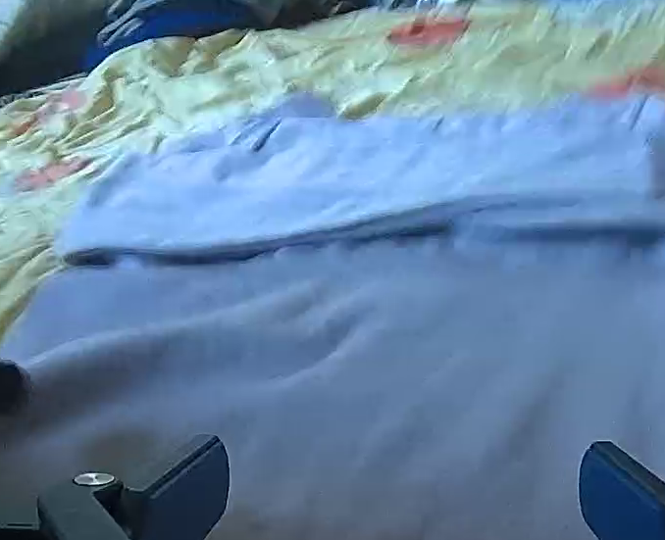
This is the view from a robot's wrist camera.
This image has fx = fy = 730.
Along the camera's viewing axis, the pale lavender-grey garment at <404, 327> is 10.2 inches out.
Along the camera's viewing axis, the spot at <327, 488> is 7.8 inches out.
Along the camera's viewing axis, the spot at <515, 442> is 7.8 inches out.
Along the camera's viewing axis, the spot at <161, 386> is 10.1 inches out.
